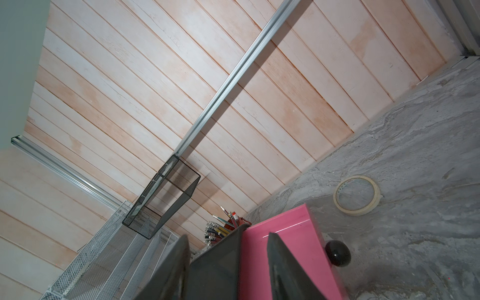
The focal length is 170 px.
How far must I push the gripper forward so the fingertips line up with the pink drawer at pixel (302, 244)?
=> ~12 cm
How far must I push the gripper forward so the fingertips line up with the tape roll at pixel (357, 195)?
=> ~24 cm
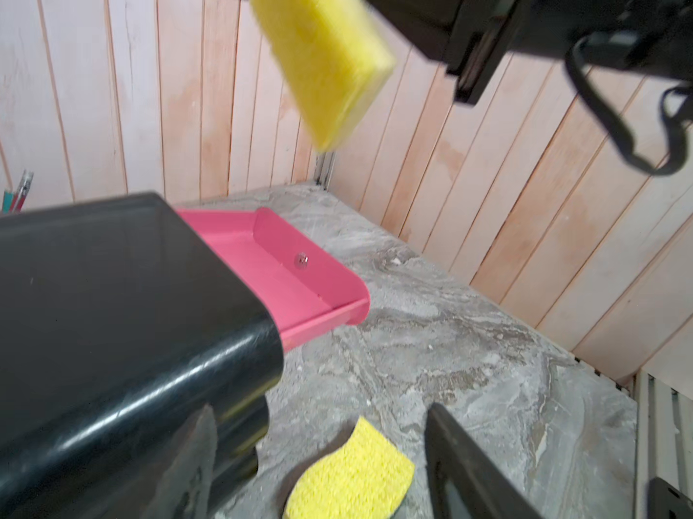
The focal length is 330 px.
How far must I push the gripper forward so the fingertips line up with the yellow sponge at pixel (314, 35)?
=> ~13 cm
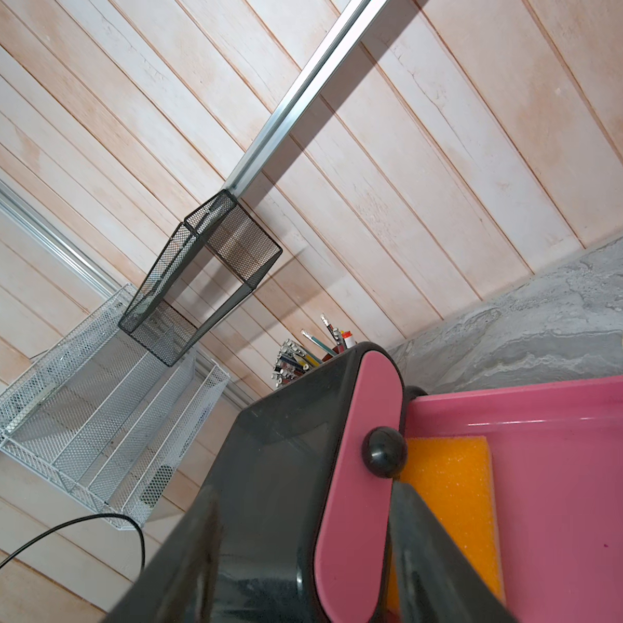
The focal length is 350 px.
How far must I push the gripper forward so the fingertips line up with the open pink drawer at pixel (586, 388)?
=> ~14 cm
